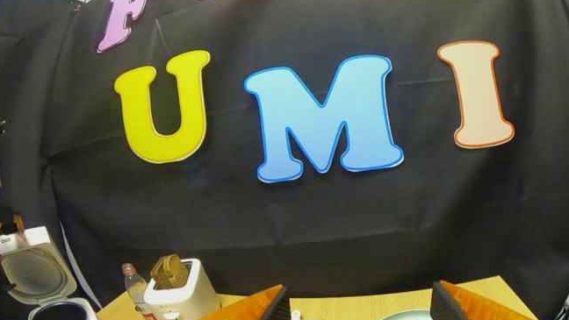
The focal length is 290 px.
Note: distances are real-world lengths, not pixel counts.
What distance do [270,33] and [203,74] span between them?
0.20 m

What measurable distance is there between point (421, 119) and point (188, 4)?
0.74 metres

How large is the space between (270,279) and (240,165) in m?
0.35

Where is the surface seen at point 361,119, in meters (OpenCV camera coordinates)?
(0.168, -0.103, 0.602)

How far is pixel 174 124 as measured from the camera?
0.72m

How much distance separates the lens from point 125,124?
74.8 cm

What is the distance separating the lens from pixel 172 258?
0.58m

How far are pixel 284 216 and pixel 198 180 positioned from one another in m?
0.25

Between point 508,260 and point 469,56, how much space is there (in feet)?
2.08

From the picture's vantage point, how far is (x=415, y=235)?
1.964 ft

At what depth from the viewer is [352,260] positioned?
2.111ft

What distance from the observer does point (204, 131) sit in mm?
694

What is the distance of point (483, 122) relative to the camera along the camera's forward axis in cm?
52.6

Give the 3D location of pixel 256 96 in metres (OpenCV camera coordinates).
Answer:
(-0.070, -0.170, 0.651)

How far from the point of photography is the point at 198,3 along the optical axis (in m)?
0.67

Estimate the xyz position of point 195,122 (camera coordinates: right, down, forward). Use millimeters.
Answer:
(-233, -108, 696)

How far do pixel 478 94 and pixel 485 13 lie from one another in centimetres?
26.0

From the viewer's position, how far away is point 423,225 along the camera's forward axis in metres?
0.59
